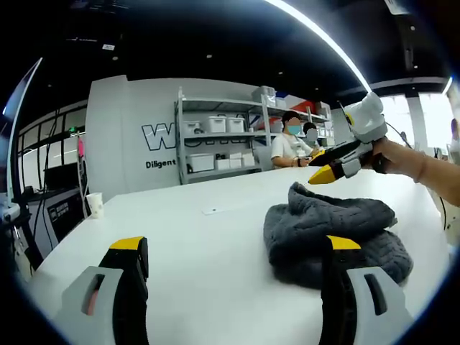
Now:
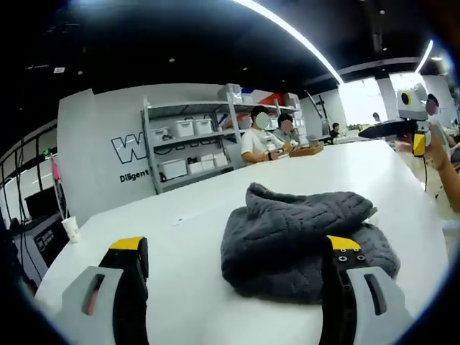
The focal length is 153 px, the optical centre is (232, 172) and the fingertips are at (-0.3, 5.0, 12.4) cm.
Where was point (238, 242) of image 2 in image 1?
[288, 230]
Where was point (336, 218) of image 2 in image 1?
[367, 219]
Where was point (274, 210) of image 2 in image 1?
[319, 205]
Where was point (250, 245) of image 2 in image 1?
[300, 233]
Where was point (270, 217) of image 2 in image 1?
[316, 211]
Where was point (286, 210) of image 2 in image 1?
[329, 207]
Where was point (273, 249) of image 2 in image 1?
[318, 239]
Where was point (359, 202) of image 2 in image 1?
[385, 210]
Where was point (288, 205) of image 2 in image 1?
[328, 204]
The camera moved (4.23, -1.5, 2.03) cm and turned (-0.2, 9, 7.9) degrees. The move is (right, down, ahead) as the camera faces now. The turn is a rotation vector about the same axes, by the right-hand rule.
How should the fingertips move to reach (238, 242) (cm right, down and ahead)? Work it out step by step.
Match in image 1: (288, 230)
Lens distortion: too large to triangulate
Depth ≈ 14.8 cm
Right of the camera ≈ 0.6 cm
Down from the camera ≈ 7.4 cm
From the fingertips = (right, down, depth) - fingertips = (0.6, 7.4, 14.8) - (-0.3, 5.0, 12.4) = (0.9, 2.4, 2.4) cm
Between the fingers? no
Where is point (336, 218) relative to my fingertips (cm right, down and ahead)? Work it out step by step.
Match in image 1: (367, 219)
Lens distortion: large, but it mostly cancels out here
Without the rotation = (367, 219) rotated by (0.2, -9, -7.9) degrees = (333, 198)
Parallax in y = 198 - 218 = -20 px
Pixels from centre = 198 - 172 = 26 px
Depth = (focal length · move down - pixels from centre · move ahead) / parallax = (153 · (-1.5) - 26 · 2.03) / (-20) = (-229.5 - 52.78) / (-20) = -282.28 / (-20) = 14.1 cm
Right of the camera ≈ 12.0 cm
Down from the camera ≈ 5.4 cm
From the fingertips = (right, down, depth) - fingertips = (12.0, 5.4, 14.1) - (-0.3, 5.0, 12.4) = (12.3, 0.4, 1.7) cm
Between the fingers? no
